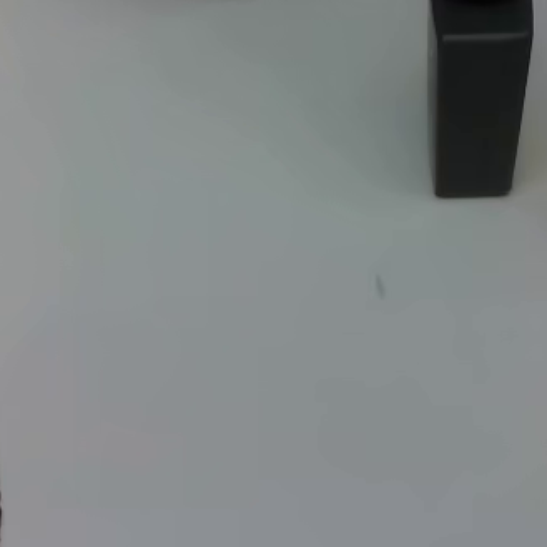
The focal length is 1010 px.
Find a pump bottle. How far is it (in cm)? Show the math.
Position in the image: (479, 67)
Edges: (433, 24), (532, 24)
Span in pixels = 532 - 433 = 99 px
True span: about 3.4 cm
Depth = focal length * true span / span in pixels = 1010 * 3.4 / 99 = 34.7 cm
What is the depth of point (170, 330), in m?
0.416
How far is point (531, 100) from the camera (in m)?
0.459
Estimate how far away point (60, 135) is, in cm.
48.1
